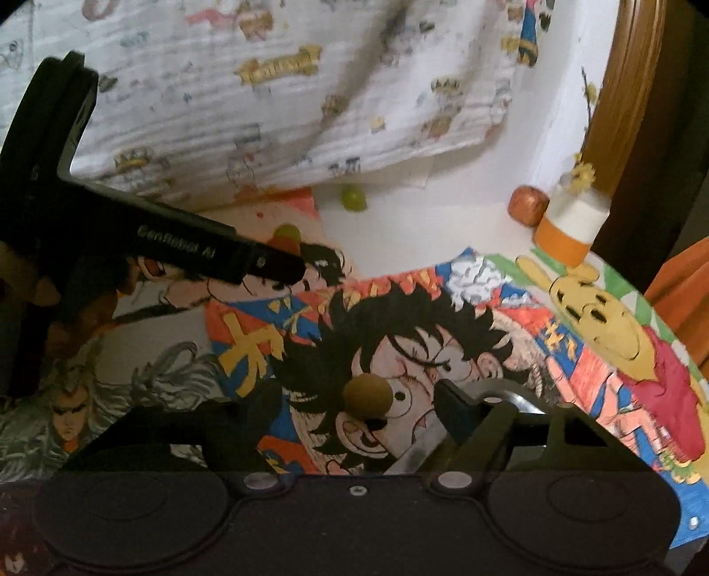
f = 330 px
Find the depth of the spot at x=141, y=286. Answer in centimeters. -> Estimated at 22.8 cm.
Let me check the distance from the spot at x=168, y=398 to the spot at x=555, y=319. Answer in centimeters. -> Roughly 29.4 cm in a straight line.
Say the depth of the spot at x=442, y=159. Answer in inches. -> Around 15.1 in.
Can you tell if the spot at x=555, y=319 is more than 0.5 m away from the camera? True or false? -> false
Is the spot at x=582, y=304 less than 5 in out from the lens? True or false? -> false
